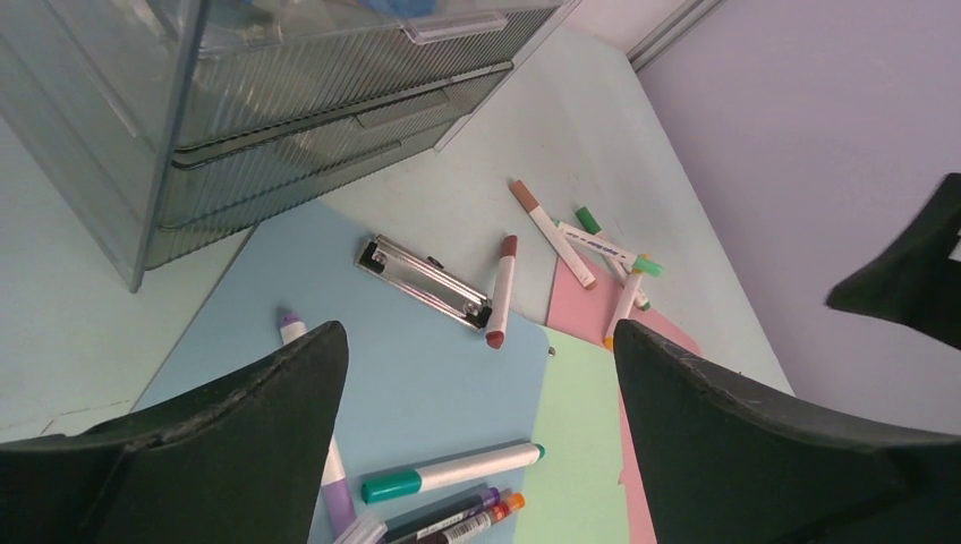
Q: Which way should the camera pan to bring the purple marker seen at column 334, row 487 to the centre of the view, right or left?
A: left
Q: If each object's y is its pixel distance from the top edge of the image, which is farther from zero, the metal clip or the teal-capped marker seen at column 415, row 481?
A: the teal-capped marker
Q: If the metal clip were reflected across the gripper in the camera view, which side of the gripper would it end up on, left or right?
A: right
